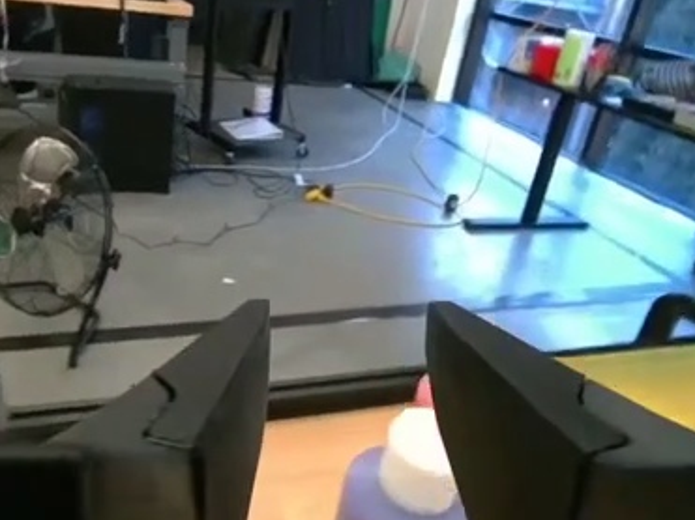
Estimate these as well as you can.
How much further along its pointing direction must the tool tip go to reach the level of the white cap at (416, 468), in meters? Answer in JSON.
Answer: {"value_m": 0.062}
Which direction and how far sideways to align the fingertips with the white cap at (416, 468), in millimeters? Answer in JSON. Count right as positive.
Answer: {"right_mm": 31}
